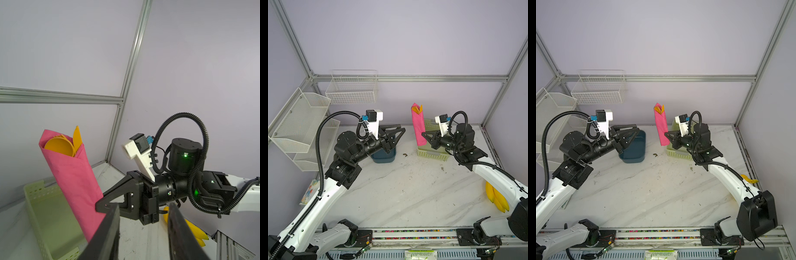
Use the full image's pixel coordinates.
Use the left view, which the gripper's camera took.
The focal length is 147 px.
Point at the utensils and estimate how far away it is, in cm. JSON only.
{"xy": [60, 146], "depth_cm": 23.6}
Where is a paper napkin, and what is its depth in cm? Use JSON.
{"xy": [76, 180], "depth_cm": 24.1}
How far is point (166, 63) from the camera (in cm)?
73.7
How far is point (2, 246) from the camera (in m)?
0.419
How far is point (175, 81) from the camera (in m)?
0.730
